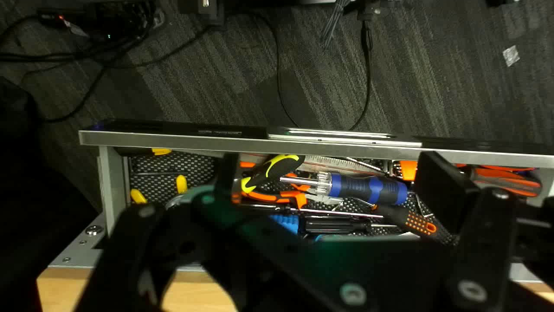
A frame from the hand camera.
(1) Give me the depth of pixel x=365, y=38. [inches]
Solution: 45.5 inches or so.
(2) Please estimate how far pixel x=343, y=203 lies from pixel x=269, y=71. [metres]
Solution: Estimated: 0.794 metres.
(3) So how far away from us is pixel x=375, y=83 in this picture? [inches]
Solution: 47.8 inches from the camera.
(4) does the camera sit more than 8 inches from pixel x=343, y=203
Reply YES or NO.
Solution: YES
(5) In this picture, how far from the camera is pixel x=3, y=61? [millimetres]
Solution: Somewhere near 1120 millimetres.
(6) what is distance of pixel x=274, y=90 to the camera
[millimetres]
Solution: Its depth is about 1189 millimetres.
